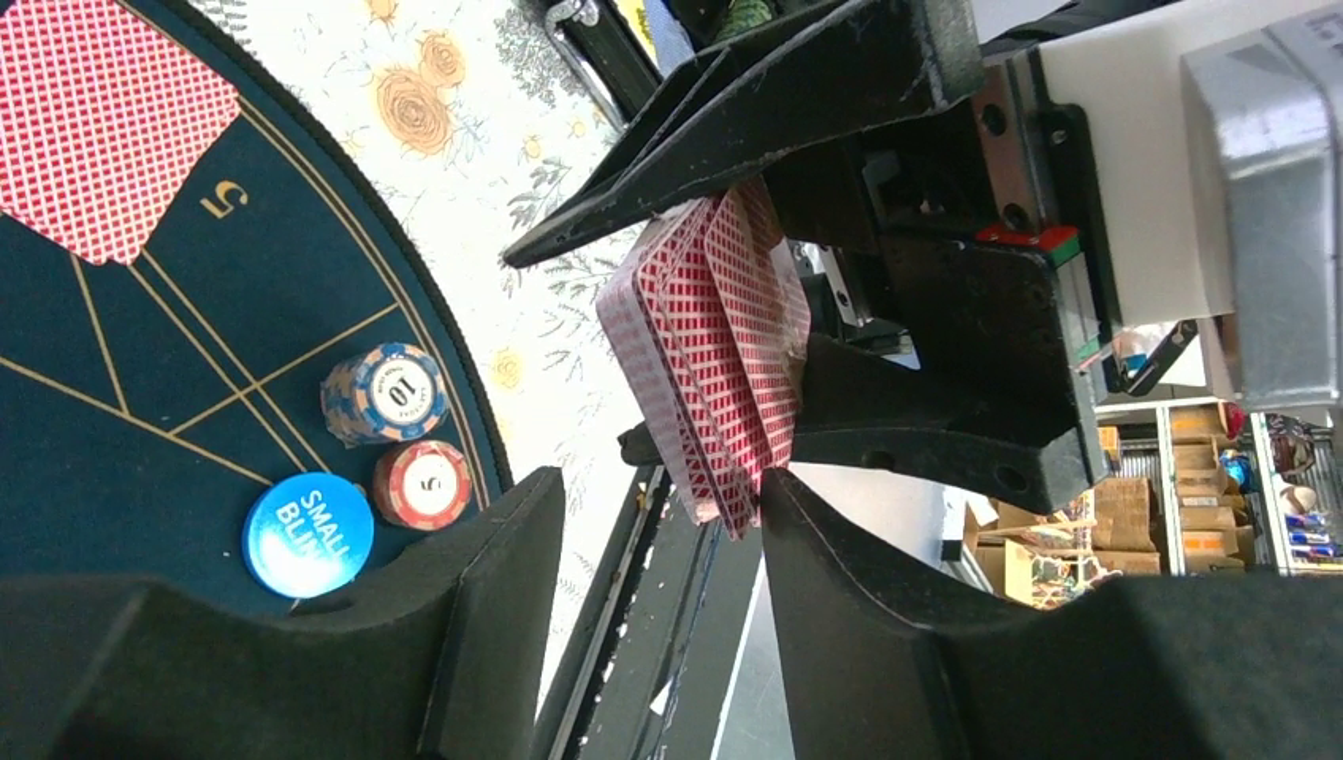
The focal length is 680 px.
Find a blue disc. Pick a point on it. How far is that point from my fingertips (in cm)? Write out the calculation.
Where the fingertips would meet: pixel (664, 473), depth ≈ 14.9 cm
Blue disc: pixel (309, 521), depth ≈ 27.2 cm
Forward = object depth − fingertip depth = 27.2 − 14.9 = 12.3 cm
Right of the fingertips ≈ -14.5 cm
Down from the fingertips ≈ 3.5 cm
Distance = √(forward² + right² + down²) = √(12.3² + (-14.5)² + 3.5²) = 19.3 cm
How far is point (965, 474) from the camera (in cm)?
16.1
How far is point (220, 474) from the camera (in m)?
0.255
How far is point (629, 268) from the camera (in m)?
0.127
